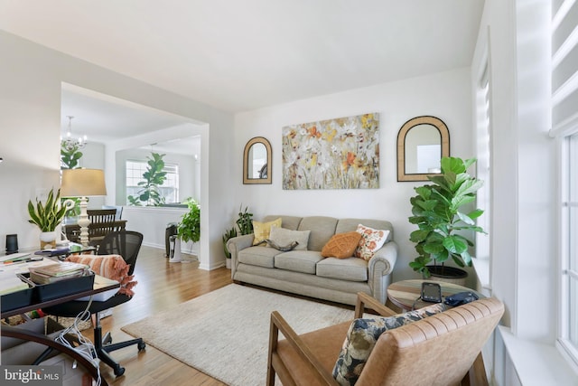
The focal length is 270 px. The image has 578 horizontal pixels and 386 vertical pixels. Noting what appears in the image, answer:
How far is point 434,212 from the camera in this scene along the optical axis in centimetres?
253

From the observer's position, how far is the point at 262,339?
225 cm

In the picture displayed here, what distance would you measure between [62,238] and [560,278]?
398cm

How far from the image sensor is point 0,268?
1414mm

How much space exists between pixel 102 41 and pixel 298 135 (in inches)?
101

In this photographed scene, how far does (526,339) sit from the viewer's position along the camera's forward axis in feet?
3.65

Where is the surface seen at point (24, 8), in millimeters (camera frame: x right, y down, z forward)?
(-2024, -1412, 2031)

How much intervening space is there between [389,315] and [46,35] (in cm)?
353

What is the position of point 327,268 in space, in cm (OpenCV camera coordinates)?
(43, 83, 294)

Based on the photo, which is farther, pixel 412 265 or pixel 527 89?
pixel 412 265

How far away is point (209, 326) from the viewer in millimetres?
2475

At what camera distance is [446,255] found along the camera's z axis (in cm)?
244

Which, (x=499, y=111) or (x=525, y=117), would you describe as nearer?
(x=525, y=117)

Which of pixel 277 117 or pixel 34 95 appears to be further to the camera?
pixel 277 117

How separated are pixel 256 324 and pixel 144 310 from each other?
50.8 inches

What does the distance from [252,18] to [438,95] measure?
2349mm

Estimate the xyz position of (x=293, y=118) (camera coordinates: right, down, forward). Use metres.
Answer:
(0.07, -1.19, 4.25)

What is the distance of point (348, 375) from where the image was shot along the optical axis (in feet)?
3.06

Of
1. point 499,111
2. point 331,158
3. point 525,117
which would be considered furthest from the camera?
point 331,158

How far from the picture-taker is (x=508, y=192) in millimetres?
1247

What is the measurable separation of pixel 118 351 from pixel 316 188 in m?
2.91

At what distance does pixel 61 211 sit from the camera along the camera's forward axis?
259cm

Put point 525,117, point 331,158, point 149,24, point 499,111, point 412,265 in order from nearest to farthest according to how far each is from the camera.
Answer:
point 525,117 < point 499,111 < point 149,24 < point 412,265 < point 331,158
